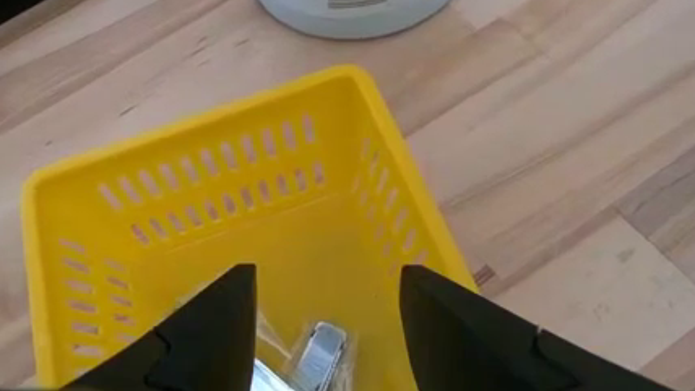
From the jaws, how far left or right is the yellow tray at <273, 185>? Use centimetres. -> Left by 1.4 cm
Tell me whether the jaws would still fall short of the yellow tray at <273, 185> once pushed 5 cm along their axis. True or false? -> True
